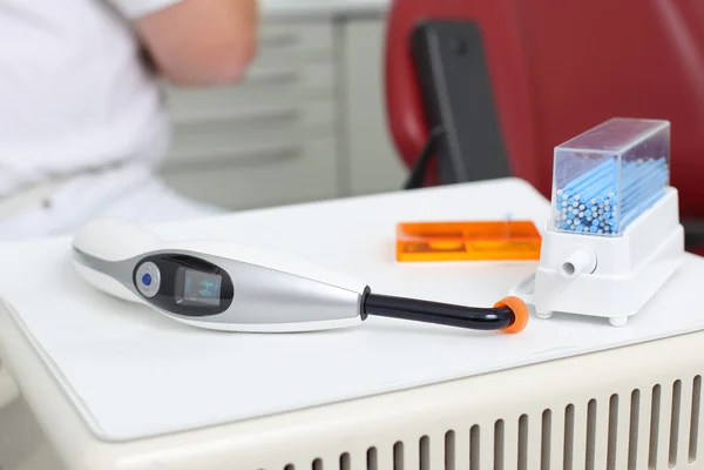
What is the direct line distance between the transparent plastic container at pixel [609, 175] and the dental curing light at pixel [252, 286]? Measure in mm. About 204 mm.
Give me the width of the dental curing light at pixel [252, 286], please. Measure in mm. About 43 mm.
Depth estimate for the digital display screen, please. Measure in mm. About 775 mm.
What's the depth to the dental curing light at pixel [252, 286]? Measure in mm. About 765 mm.
